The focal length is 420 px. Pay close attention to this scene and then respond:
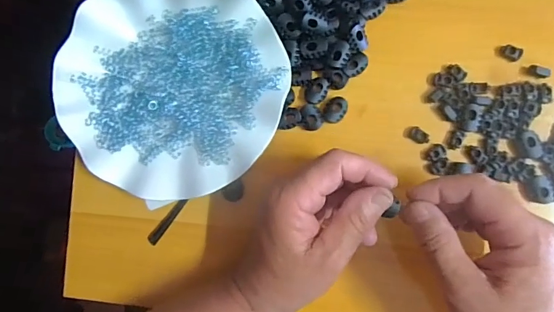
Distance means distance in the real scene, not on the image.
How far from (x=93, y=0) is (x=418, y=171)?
297mm

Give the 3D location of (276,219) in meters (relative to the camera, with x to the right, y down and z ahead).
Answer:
(-0.001, 0.041, 0.272)

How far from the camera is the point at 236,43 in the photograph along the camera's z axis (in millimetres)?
332

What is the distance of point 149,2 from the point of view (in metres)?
0.340

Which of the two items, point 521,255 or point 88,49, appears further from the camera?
point 88,49

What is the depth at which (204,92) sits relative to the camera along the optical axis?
0.338m

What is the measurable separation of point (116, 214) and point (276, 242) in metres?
0.159

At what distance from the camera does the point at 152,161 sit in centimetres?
33.9

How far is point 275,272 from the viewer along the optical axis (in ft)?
0.888

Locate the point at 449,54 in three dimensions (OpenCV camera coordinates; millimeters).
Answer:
(138, -82, 341)

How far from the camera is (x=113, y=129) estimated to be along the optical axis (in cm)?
33.9

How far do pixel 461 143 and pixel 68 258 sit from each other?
0.340 meters

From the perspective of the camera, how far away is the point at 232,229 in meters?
0.348

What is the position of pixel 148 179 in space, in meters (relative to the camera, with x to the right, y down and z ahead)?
(-0.105, 0.019, 0.335)

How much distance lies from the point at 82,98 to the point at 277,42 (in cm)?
16.6

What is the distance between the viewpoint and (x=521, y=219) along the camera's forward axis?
0.814 feet

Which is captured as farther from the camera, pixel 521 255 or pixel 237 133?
pixel 237 133

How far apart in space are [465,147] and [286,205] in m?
0.161

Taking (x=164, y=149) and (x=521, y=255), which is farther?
(x=164, y=149)

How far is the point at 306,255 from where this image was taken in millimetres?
270

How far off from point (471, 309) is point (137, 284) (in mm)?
253
